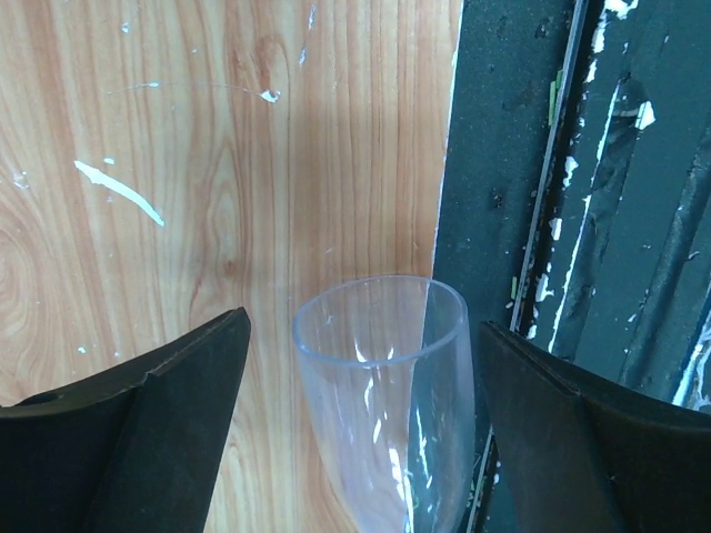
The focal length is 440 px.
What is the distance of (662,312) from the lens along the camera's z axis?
0.160 meters

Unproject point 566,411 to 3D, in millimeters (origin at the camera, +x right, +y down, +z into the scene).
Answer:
(39, 27, 83)

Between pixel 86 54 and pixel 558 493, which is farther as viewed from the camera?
pixel 86 54

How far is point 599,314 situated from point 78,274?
0.648 feet

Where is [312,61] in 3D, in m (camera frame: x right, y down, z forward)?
(-0.015, -0.063, 0.131)

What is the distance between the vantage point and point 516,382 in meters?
0.111

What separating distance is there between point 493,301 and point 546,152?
5.8 cm

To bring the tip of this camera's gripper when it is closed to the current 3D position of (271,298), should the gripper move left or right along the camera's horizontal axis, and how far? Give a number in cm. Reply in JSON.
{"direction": "left", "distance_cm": 3.3}

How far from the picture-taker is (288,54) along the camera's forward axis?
130 mm

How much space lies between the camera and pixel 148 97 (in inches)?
5.36

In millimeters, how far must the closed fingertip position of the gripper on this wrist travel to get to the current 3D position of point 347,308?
12

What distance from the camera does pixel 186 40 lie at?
0.129 metres

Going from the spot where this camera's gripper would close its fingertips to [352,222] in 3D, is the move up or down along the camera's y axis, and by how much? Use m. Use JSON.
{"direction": "up", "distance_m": 0.035}

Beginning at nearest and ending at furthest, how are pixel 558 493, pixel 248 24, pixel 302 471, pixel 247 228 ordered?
pixel 558 493 → pixel 248 24 → pixel 247 228 → pixel 302 471

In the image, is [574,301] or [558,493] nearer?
[558,493]

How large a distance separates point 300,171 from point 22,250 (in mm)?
110

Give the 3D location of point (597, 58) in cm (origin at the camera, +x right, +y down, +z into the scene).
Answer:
(7.1, -6.4, 12.9)

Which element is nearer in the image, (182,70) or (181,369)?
(181,369)

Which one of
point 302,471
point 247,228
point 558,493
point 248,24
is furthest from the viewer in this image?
point 302,471

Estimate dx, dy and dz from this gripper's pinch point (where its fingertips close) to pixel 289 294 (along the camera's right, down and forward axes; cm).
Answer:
(-2.7, -0.9, 1.3)

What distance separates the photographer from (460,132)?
0.146 meters

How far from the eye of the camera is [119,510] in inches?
2.94

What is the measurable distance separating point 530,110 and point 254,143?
0.295ft

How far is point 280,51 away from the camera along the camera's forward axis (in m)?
0.130

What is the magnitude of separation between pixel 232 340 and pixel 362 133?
3.01 inches

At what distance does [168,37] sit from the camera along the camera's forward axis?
0.129m

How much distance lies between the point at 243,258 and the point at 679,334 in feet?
0.545
